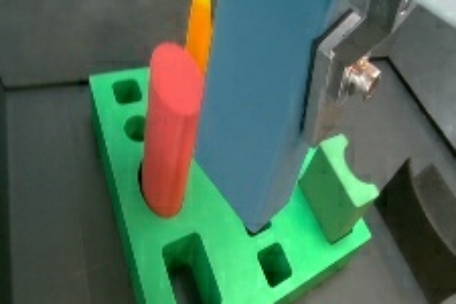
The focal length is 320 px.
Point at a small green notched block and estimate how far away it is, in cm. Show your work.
Location: (335, 197)
Edges: (308, 204), (353, 176)
Span in pixels = sqrt((353 - 308)^2 + (204 - 176)^2) = 53 px
True span ≈ 5.3 cm
Distance = focal length * true span / span in pixels = 320 * 5.3 / 53 = 32.0 cm
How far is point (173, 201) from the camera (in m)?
0.265
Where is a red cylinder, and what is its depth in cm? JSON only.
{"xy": [175, 80], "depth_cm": 21.7}
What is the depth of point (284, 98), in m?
0.122
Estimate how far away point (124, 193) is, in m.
0.274
